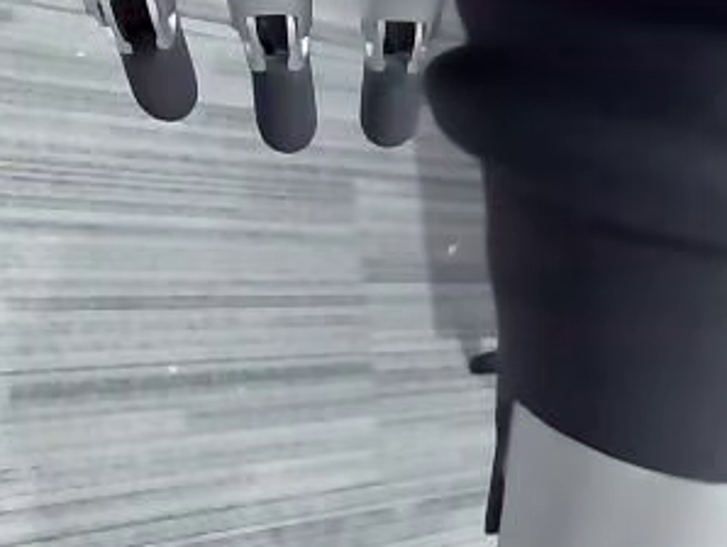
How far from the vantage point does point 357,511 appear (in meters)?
0.676

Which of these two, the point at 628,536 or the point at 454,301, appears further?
the point at 454,301

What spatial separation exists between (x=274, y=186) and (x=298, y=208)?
0.100 feet

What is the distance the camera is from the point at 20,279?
0.585 metres

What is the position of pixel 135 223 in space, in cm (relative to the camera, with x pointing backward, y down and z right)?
(-62.7, -4.2, -18.7)

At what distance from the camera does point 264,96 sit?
17.3 centimetres

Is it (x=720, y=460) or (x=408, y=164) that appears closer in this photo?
(x=720, y=460)

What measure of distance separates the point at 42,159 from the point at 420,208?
1.146 feet

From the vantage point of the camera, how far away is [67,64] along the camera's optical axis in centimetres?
62.0

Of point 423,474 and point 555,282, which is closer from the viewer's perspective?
point 555,282

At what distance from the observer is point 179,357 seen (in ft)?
2.059

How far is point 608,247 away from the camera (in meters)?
0.049

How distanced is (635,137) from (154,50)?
0.132 metres

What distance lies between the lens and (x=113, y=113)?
631mm

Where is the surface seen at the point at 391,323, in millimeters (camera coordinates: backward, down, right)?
(-720, 48, 28)

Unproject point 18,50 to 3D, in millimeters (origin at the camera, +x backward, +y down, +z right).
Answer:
(-604, -179, -273)

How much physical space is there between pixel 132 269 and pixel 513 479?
1.933 ft

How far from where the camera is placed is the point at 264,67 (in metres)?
0.166

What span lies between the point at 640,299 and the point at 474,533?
725 millimetres

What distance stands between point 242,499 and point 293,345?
134mm

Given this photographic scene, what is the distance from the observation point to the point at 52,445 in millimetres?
580
